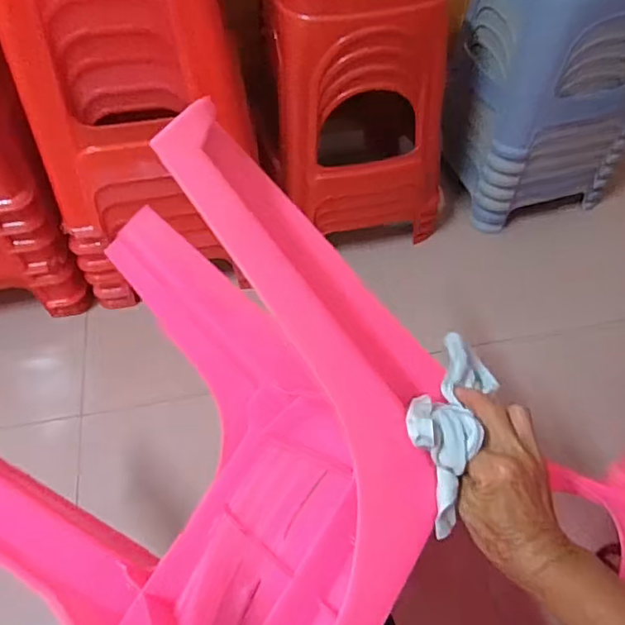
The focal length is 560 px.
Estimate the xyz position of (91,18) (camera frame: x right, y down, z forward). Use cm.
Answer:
(-29.2, -38.8, 73.5)

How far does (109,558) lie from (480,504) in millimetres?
457

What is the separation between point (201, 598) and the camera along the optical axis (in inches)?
20.88

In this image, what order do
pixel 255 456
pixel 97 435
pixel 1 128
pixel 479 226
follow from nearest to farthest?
pixel 255 456 → pixel 1 128 → pixel 97 435 → pixel 479 226

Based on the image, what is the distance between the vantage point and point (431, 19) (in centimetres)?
84.3

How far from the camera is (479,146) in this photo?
1.11 m

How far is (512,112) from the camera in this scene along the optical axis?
39.60 inches

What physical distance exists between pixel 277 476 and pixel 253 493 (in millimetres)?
35

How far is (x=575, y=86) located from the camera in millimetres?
962

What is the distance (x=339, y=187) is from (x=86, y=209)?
0.44 m

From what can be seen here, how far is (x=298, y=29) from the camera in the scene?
2.728ft

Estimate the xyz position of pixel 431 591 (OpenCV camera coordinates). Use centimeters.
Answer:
(19.1, 45.0, 89.8)

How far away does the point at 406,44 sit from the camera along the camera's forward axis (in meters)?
0.87

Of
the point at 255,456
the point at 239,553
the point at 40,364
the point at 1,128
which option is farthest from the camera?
the point at 40,364

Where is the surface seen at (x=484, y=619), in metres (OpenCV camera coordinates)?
(0.266, 0.475, 0.860)

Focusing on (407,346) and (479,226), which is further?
(479,226)

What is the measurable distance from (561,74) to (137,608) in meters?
1.01

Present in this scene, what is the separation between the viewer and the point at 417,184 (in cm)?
107.0

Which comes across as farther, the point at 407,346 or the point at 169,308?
the point at 169,308

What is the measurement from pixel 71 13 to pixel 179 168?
55.4 cm

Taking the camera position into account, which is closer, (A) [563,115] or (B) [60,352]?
(A) [563,115]

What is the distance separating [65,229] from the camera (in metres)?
0.94

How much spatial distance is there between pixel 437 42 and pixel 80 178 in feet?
1.96
